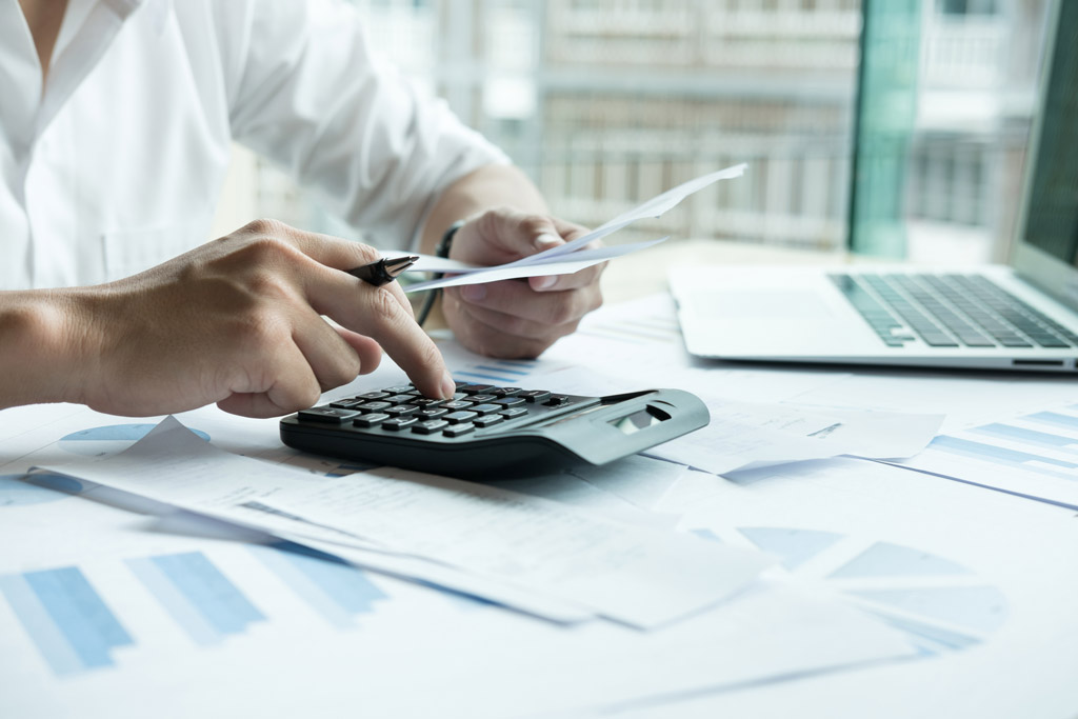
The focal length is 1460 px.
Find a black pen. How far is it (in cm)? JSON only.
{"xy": [384, 270], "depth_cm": 59.7}
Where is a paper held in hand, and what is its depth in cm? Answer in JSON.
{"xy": [569, 251], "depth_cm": 67.9}
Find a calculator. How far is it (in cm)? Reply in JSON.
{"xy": [491, 427], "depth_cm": 54.8}
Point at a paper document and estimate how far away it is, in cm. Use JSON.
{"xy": [446, 526], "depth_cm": 49.0}
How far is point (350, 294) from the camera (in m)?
0.590
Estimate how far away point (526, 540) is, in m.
0.480
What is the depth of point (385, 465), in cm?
55.4
